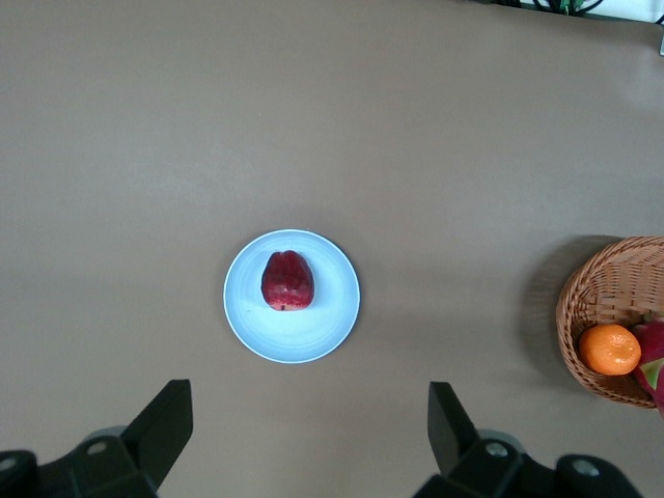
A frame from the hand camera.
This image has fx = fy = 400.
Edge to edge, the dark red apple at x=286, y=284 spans 0.07 m.
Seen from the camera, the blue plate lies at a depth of 0.61 m.
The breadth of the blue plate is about 0.20 m.
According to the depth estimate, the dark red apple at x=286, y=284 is 0.54 m from the camera.
